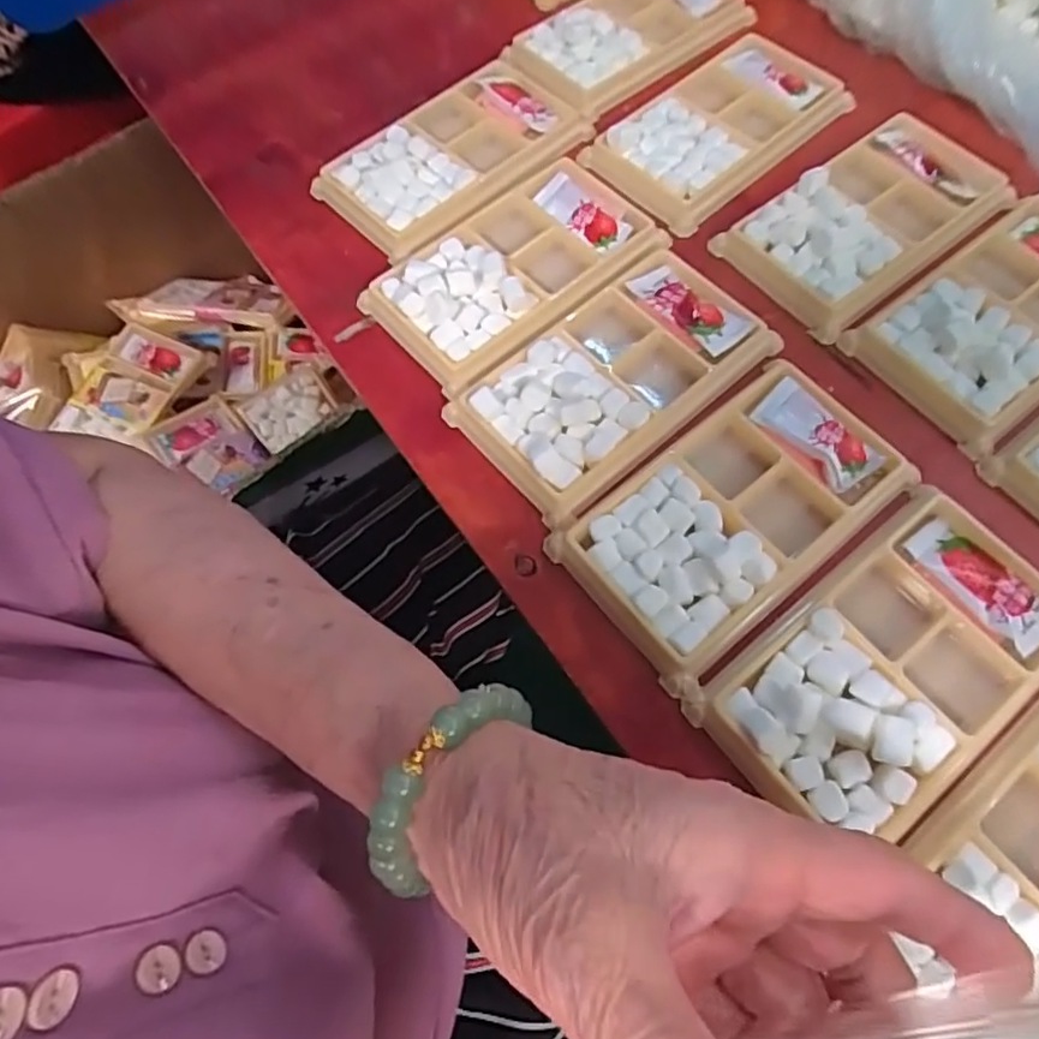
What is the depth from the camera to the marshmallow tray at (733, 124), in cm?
37.4
